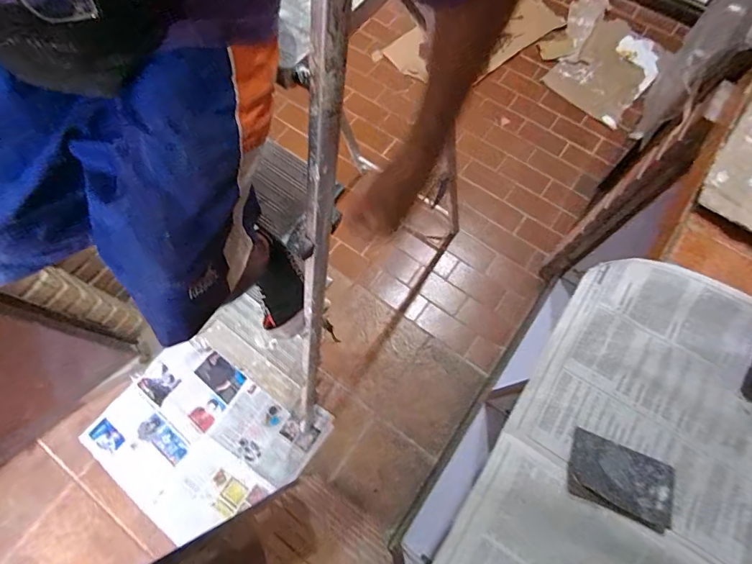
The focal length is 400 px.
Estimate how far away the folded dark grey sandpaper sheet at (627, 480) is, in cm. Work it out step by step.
Edge pixels: (569, 457), (673, 504)
True size ~ 12.6 cm
Size in pixels = sqrt((673 - 569)**2 + (504 - 457)**2) = 114 px
Depth = focal length * true size / size in pixels = 400 * 12.6 / 114 = 44.2 cm
